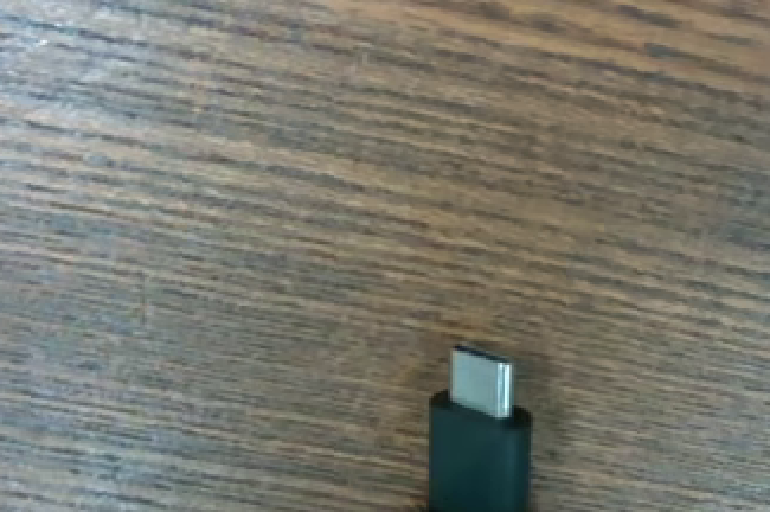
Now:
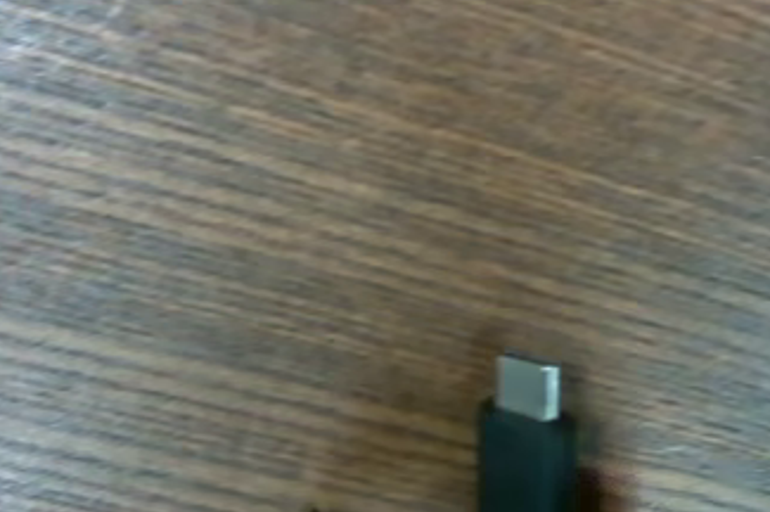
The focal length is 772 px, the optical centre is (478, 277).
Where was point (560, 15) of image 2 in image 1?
[748, 382]
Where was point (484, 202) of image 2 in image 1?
out of view
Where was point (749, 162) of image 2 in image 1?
out of view
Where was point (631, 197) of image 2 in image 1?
out of view
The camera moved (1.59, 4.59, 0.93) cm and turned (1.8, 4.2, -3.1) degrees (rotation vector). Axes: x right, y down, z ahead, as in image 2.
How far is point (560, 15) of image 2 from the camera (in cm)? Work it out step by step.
In image 1: (748, 382)
Lens distortion: small
With the camera's turn undone = (748, 382) rotated by (-1.8, -4.2, 3.1) degrees = (681, 417)
Disparity in y = 417 - 15 = 402 px
Pixels from centre = 417 - 277 = 140 px
Depth = (focal length * move down - pixels from centre * move ahead) / disparity = (772 * 4.59 - 140 * 0.93) / 402 = (3543.48 - 130.2) / 402 = 3413.28 / 402 = 8.5 cm
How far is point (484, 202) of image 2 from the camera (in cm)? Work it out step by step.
In image 1: out of view, so can't triangulate
Depth by eye: about 8.8 cm
